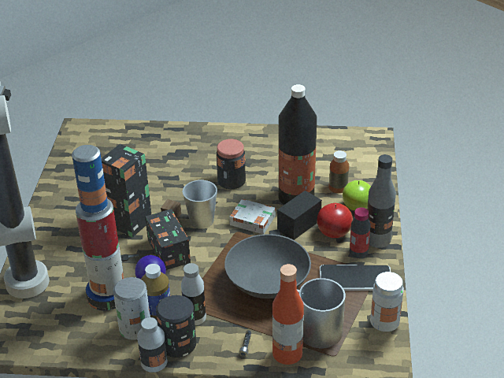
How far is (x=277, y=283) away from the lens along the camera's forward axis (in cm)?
198.2

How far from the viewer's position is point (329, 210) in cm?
206.7

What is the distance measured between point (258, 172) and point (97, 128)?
0.480m

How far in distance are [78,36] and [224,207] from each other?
2565mm

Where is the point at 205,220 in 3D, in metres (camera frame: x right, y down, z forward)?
(-0.107, 0.072, 2.118)

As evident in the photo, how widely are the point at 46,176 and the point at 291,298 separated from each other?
870mm

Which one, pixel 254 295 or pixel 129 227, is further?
pixel 129 227

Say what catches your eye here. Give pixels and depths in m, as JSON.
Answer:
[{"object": "jar", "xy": [231, 164], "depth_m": 2.192}, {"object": "phone", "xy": [353, 275], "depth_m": 1.993}]

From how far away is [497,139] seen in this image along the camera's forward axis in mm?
3848

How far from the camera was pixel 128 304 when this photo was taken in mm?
1800

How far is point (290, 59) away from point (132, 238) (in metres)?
2.431

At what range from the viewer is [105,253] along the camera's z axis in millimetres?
1841

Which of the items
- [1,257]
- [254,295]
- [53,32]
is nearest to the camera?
[254,295]

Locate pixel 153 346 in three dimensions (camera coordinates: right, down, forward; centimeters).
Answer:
(-18.9, 30.4, 175.9)

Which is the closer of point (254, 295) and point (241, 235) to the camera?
point (254, 295)

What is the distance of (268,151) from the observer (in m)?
2.369

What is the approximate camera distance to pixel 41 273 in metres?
1.978

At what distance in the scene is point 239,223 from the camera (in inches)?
83.73
